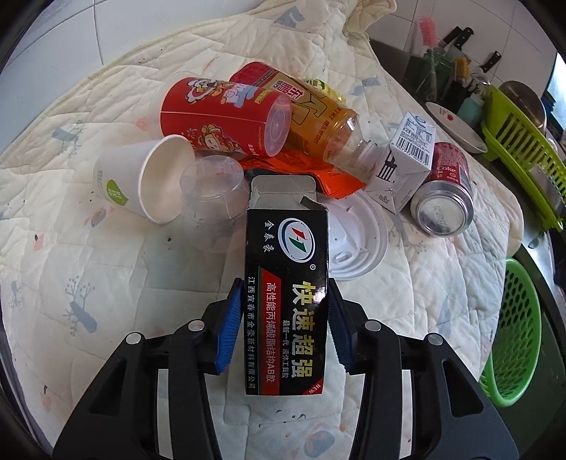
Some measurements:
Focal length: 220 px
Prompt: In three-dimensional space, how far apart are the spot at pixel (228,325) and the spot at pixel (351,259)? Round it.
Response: 11 centimeters

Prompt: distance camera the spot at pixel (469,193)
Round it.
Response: 14 centimeters

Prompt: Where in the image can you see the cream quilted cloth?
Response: (106,283)

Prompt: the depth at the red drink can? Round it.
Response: 15 centimeters

